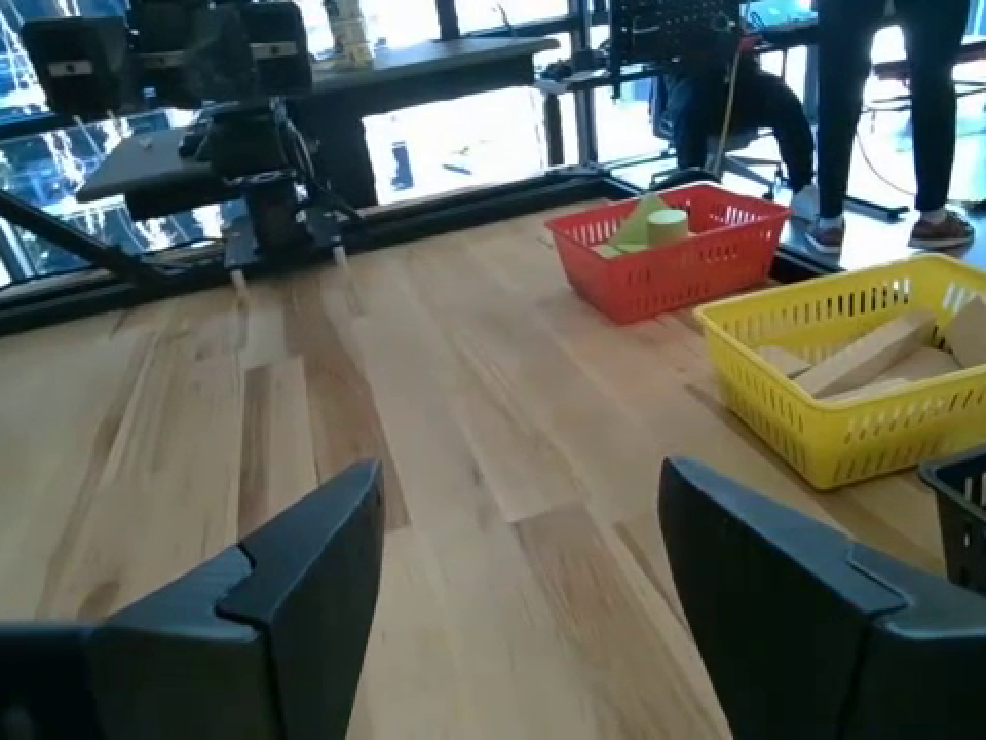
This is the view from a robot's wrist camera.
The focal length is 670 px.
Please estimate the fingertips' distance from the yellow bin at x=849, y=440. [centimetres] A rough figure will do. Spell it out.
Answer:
Twenty-four centimetres.
